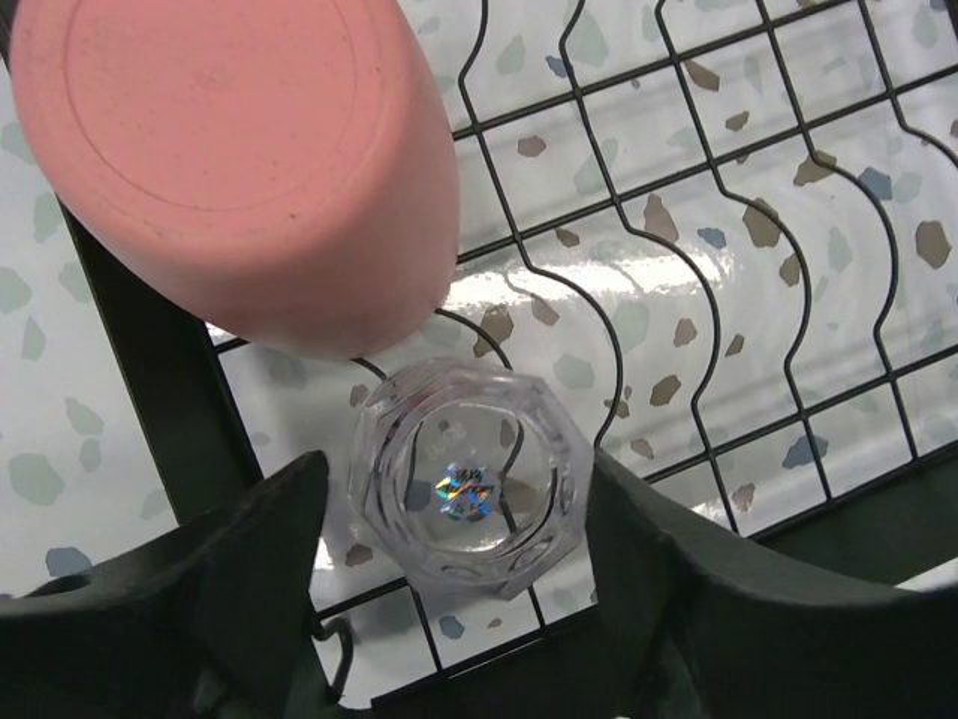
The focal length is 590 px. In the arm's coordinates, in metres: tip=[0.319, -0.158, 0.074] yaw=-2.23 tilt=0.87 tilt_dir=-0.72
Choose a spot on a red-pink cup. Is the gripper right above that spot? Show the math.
Red-pink cup: at (250, 149)
Going straight down, the gripper lands at: (451, 437)
Gap right in the picture ≈ -0.029 m
Gap up in the picture ≈ 0.050 m
Picture right, in the arm's axes = (cos(yaw), sin(yaw)) = (cos(-2.23), sin(-2.23)) = (-0.612, -0.790)
Picture up, in the arm's axes = (-sin(yaw), cos(yaw)) = (0.790, -0.612)
Move = gap right · picture right + gap up · picture up = -0.029 · (-0.612, -0.790) + 0.050 · (0.790, -0.612) = (0.057, -0.008) m
Target = tip + move = (0.319, -0.158) + (0.057, -0.008) = (0.376, -0.166) m
Length of the move = √(0.057² + (-0.008)²) = 0.058 m
Lined up (within 0.02 m)? 0.058 ≥ 0.02, so no
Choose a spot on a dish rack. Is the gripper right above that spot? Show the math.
Dish rack: at (710, 220)
Going straight down, the gripper lands at: (451, 437)
Gap right in the picture ≈ 0.097 m
Gap up in the picture ≈ 0.081 m
Picture right, in the arm's axes = (cos(yaw), sin(yaw)) = (cos(-2.23), sin(-2.23)) = (-0.612, -0.790)
Picture up, in the arm's axes = (-sin(yaw), cos(yaw)) = (0.790, -0.612)
Move = gap right · picture right + gap up · picture up = 0.097 · (-0.612, -0.790) + 0.081 · (0.790, -0.612) = (0.005, -0.126) m
Target = tip + move = (0.319, -0.158) + (0.005, -0.126) = (0.324, -0.284) m
Length of the move = √(0.005² + (-0.126)²) = 0.126 m
Lined up (within 0.02 m)? 0.126 ≥ 0.02, so no
